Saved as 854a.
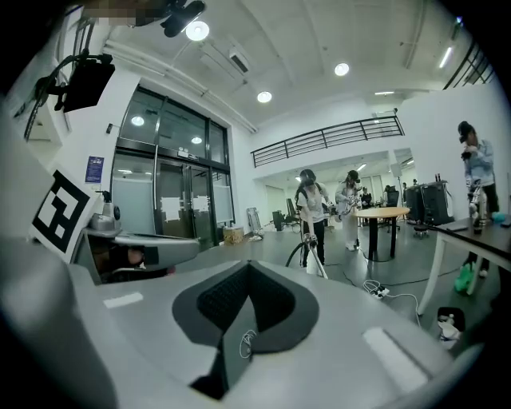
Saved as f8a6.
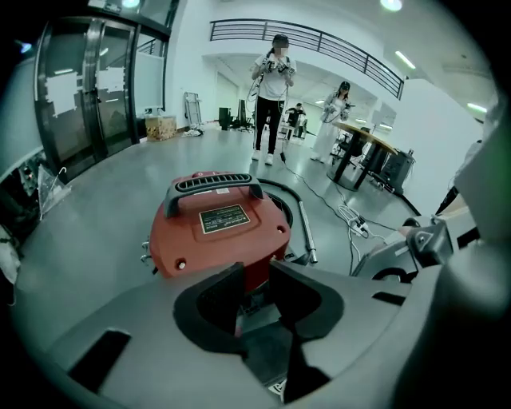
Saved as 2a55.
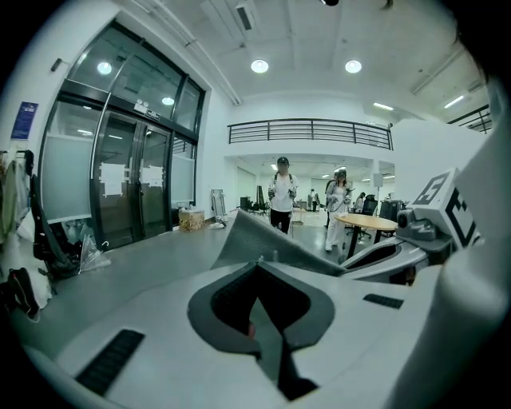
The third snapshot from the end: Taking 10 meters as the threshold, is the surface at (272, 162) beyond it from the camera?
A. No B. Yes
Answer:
A.
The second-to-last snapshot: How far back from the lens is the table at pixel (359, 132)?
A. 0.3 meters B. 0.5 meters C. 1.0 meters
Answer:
C.
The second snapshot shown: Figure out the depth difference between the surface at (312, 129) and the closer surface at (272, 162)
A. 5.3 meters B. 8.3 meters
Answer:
A.
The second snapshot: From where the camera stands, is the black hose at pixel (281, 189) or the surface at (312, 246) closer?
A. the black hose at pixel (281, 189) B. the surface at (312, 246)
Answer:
B.
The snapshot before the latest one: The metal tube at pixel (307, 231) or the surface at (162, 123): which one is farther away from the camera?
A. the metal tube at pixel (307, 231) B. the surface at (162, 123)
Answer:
B.
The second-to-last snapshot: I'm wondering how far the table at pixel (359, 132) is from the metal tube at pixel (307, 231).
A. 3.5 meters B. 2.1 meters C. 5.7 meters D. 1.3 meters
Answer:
D.
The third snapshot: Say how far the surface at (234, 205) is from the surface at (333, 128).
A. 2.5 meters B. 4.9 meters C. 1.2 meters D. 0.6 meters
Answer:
B.
